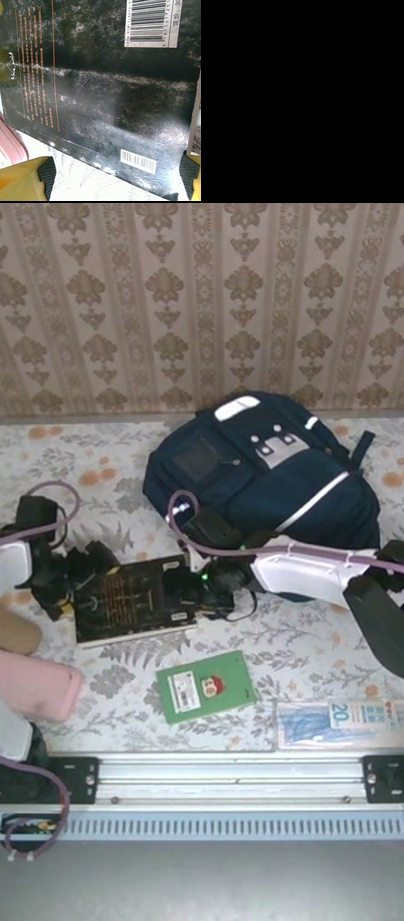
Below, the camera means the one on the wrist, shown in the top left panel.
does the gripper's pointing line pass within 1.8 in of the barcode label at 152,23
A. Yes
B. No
B.
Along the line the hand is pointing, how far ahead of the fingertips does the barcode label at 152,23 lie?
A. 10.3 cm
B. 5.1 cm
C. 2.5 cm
C.
